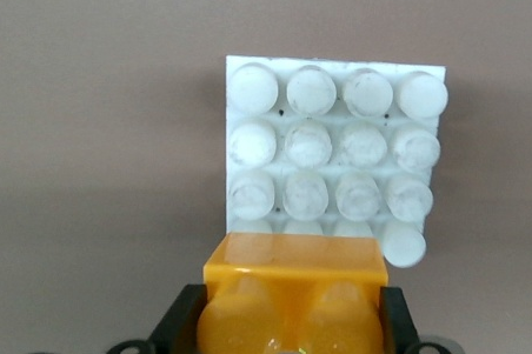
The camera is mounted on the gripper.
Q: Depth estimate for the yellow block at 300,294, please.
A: 15.2 centimetres or so.
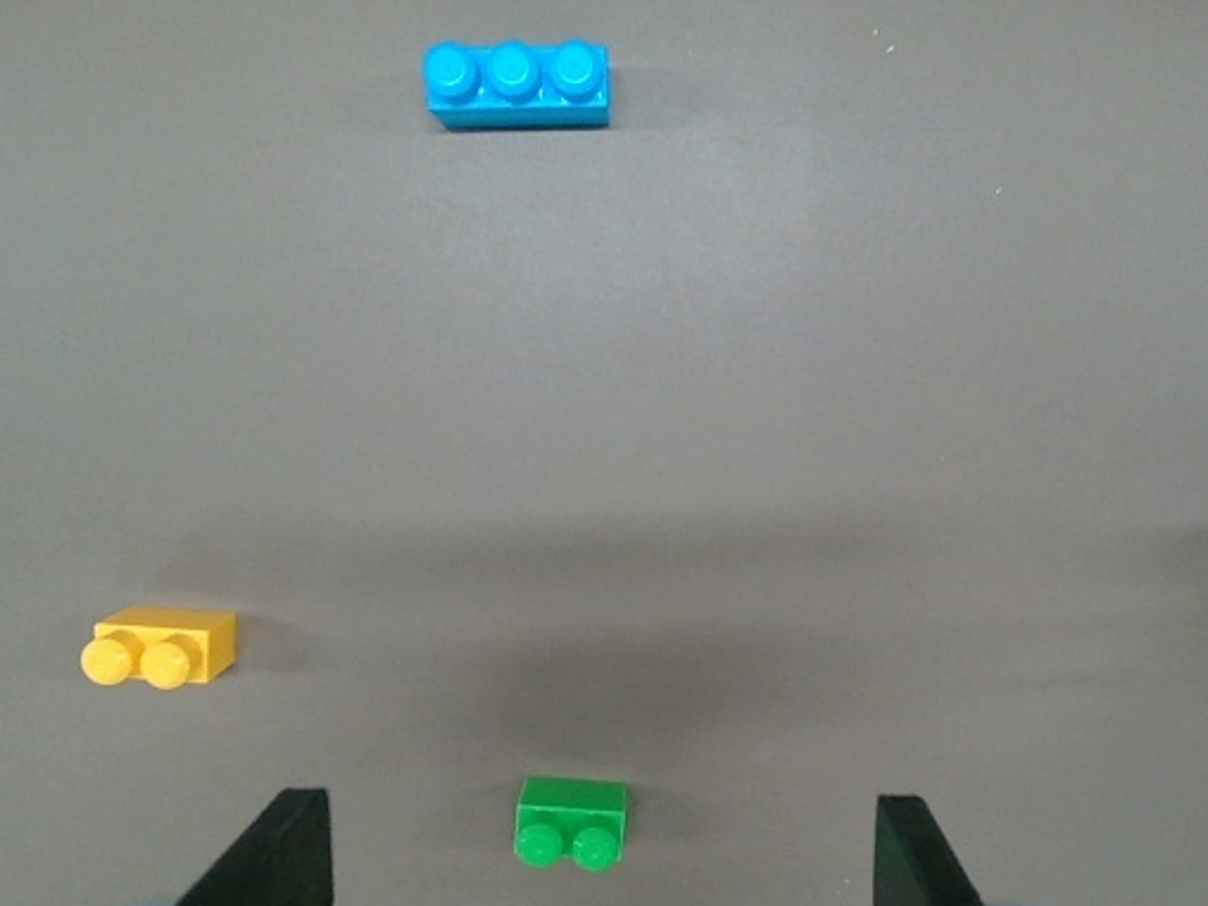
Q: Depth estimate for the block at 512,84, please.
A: 46.1 centimetres or so.
